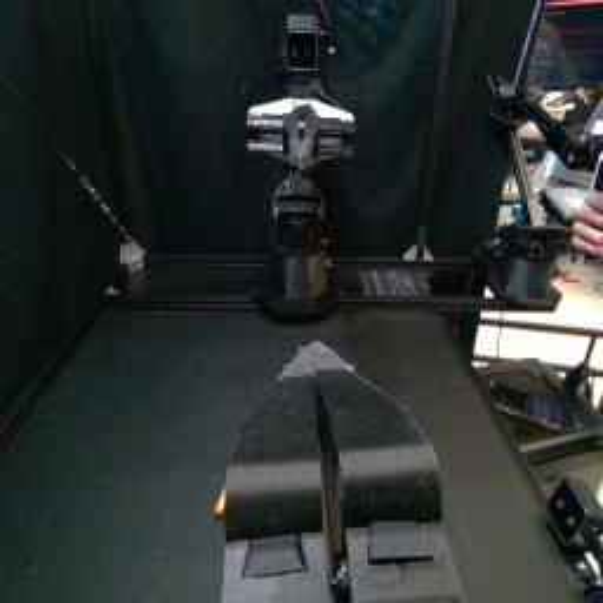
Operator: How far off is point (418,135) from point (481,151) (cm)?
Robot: 16 cm
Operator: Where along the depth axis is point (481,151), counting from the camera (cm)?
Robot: 89 cm
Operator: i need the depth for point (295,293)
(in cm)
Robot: 78 cm
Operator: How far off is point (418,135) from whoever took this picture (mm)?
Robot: 877 mm
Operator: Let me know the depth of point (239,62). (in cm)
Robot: 83 cm
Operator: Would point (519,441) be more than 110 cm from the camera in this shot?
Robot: No
